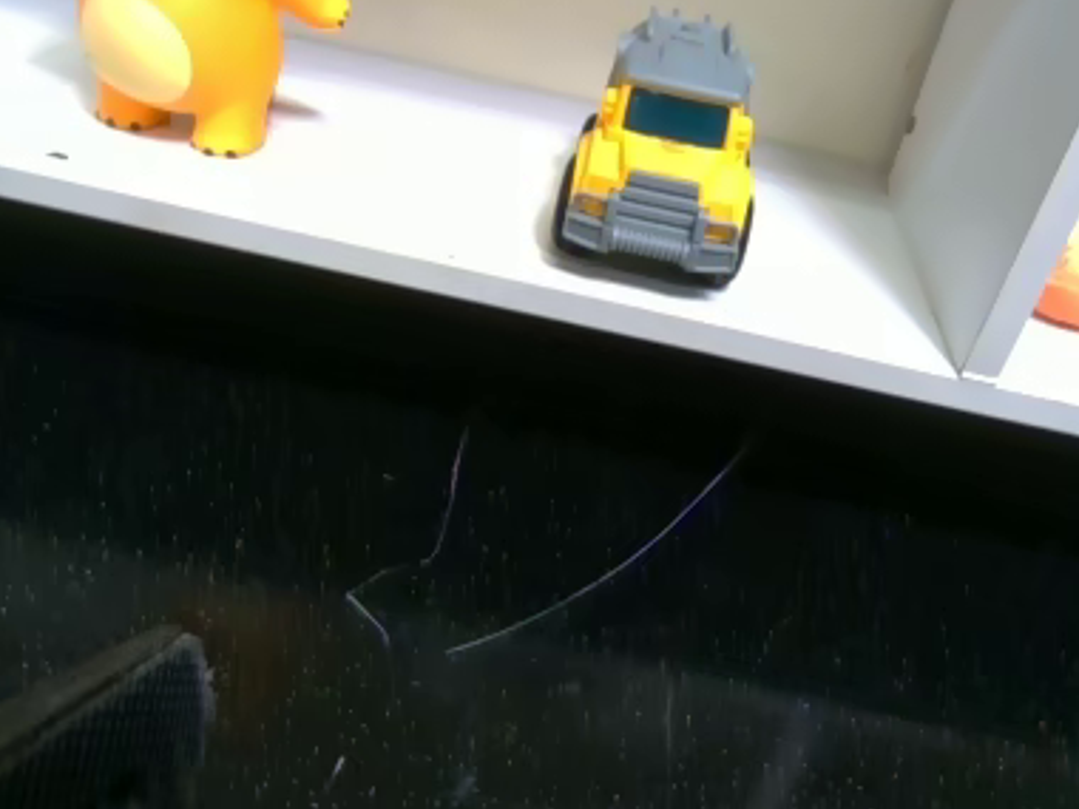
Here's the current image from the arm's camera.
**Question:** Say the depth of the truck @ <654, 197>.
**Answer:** About 26.9 centimeters.

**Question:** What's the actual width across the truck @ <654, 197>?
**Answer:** About 5.2 centimeters.

